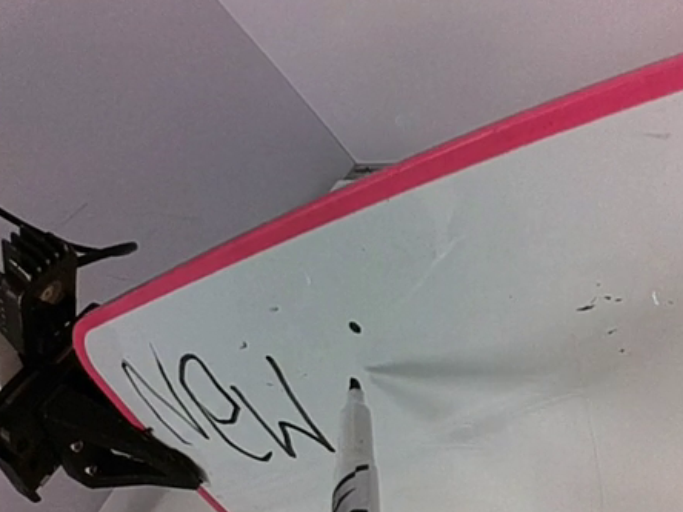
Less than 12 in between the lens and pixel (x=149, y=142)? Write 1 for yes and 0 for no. 0
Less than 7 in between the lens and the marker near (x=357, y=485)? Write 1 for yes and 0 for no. 1
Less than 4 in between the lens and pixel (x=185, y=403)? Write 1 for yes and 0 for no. 0
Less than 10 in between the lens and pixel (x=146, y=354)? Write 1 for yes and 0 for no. 1
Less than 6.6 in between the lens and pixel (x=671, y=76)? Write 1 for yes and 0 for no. 1
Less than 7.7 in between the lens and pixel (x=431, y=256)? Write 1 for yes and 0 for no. 1
